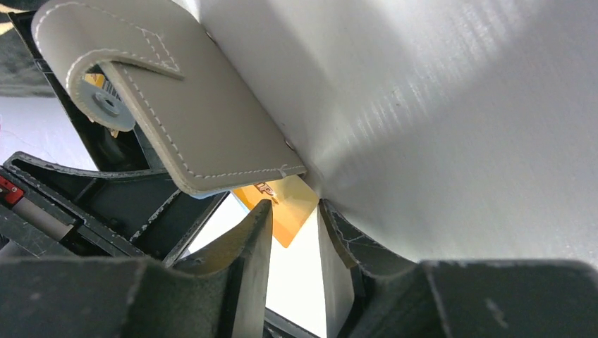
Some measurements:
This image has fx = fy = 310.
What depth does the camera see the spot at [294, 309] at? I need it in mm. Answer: 267 millimetres.
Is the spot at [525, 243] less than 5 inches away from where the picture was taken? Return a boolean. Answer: True
